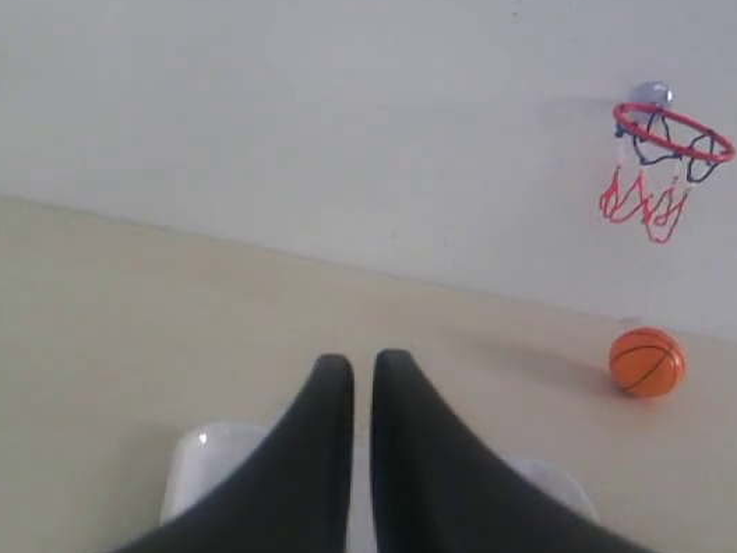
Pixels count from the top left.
Where in the image do you see the orange ball, and how far from the camera (in mm)? -> <646, 363>, 585 millimeters
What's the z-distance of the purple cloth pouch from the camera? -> not visible
